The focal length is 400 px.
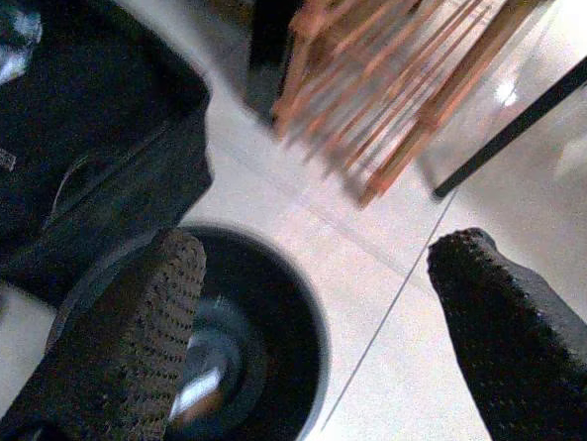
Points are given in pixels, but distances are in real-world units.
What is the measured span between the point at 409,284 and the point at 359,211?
6.28 inches

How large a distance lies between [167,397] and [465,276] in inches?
2.60

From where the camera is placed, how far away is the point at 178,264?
8.7 centimetres

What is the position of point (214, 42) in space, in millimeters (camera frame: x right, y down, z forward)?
(-170, -383, 855)

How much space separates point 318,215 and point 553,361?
0.676 meters

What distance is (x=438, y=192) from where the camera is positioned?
0.796 meters

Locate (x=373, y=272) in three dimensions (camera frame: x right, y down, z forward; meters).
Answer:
(0.144, 0.092, 0.719)

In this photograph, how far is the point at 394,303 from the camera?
700 mm

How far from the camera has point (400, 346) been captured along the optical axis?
0.668 metres

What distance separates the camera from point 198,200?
72.1cm

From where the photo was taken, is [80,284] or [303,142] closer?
[80,284]

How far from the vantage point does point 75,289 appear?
40.1cm

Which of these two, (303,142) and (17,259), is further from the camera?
(303,142)

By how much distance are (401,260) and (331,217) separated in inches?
5.96

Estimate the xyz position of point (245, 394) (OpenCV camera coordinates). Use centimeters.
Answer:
(-6.6, 24.3, 56.2)

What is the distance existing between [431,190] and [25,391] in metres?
0.804

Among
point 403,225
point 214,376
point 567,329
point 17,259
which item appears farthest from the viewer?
point 403,225

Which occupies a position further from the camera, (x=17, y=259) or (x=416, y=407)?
(x=416, y=407)

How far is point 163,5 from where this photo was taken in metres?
0.869

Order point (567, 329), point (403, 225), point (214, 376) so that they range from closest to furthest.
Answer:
point (567, 329)
point (214, 376)
point (403, 225)

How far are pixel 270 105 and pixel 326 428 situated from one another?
1.882 ft

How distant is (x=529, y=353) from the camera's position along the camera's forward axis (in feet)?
0.214

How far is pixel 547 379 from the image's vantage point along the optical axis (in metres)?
0.062
